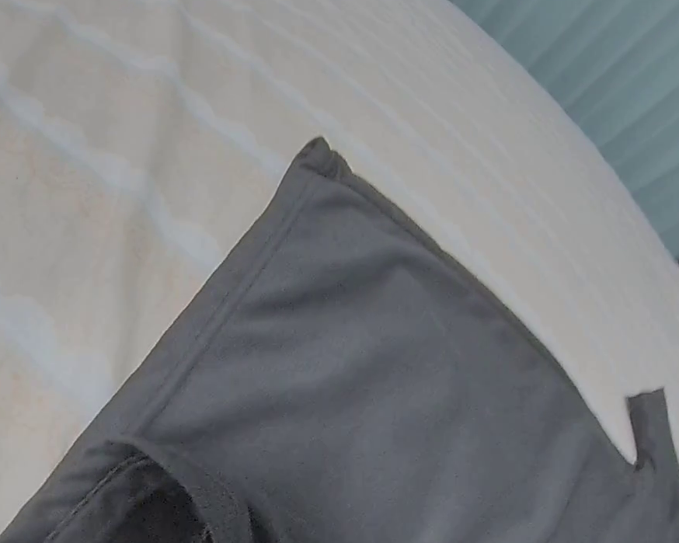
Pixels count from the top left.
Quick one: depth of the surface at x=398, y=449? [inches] 6.4
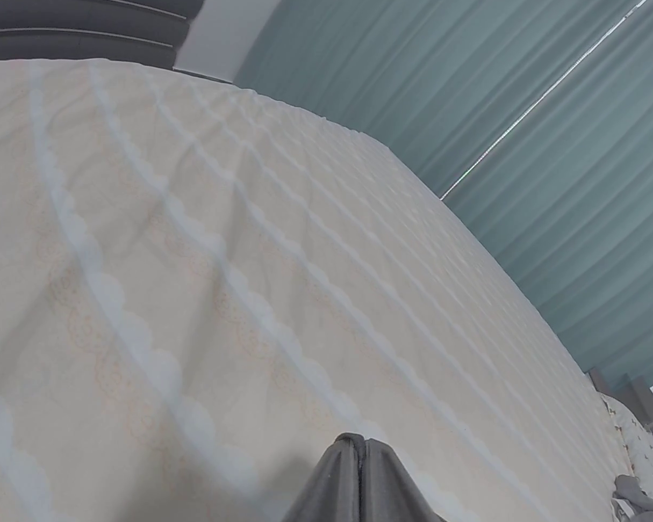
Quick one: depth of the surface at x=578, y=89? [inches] 32.3
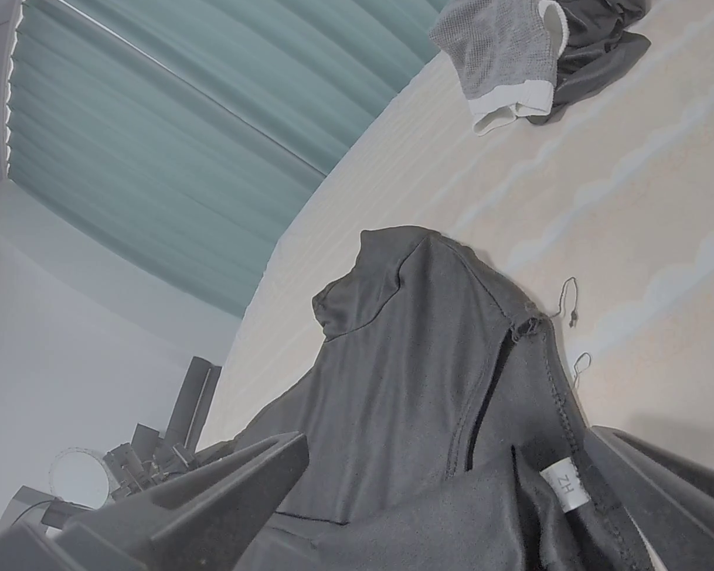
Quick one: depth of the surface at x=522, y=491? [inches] 3.9
